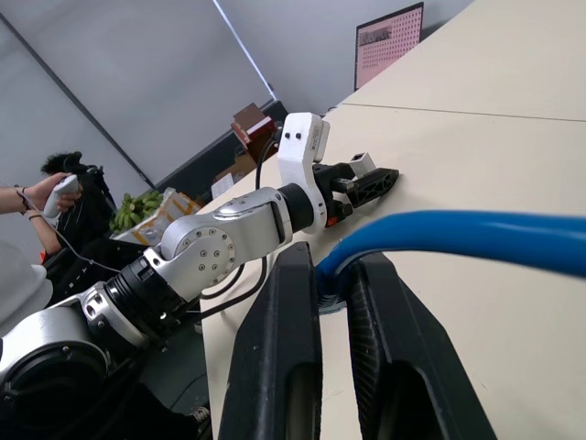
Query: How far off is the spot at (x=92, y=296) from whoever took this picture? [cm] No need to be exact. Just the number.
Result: 28
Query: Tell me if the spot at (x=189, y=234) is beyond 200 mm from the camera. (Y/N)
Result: Y.
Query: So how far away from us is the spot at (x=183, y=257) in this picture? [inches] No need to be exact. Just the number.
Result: 11
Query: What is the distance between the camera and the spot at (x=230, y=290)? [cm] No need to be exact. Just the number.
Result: 40
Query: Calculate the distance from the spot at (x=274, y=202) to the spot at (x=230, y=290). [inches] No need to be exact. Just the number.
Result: 5
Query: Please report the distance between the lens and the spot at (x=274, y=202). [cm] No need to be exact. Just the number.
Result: 32
